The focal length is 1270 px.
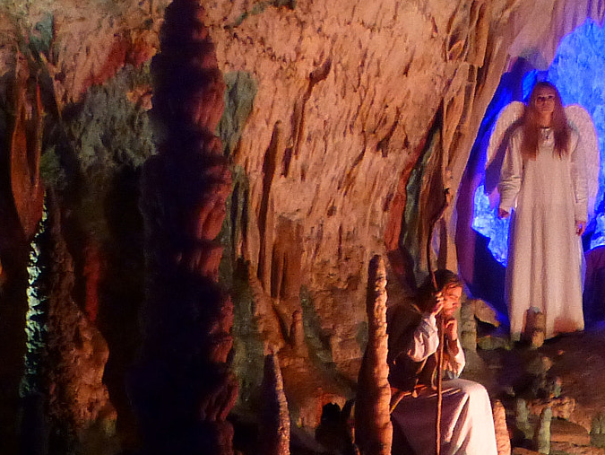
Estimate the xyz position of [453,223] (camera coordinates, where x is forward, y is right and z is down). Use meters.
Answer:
(14.03, 1.67, -0.04)

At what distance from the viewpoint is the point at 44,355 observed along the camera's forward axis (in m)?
9.81

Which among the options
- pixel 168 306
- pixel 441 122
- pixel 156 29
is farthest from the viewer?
pixel 441 122

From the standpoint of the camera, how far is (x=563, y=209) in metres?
13.6

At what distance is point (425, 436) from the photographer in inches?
368

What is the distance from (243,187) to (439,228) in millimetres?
2849

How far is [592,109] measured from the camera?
14960 mm

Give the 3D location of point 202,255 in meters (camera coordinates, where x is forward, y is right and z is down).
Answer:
(7.07, -0.54, 0.15)

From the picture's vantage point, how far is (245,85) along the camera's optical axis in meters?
11.2

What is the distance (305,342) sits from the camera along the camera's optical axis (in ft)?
39.0

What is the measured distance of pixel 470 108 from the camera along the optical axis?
13256mm

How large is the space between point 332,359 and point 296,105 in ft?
7.85

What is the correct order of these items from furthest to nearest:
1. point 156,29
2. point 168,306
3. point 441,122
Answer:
point 441,122 > point 156,29 > point 168,306

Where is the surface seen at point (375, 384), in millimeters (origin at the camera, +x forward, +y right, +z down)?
(9097, 521, 1110)

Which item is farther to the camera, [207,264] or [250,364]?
[250,364]

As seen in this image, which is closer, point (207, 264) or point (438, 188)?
point (207, 264)

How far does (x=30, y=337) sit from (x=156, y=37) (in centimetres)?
261

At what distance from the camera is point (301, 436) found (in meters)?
10.7

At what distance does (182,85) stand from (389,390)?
3.20 metres

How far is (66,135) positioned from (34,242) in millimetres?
1075

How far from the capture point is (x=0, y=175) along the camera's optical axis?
10.5m

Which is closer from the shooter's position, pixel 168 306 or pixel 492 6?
pixel 168 306

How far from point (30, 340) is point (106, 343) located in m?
0.61
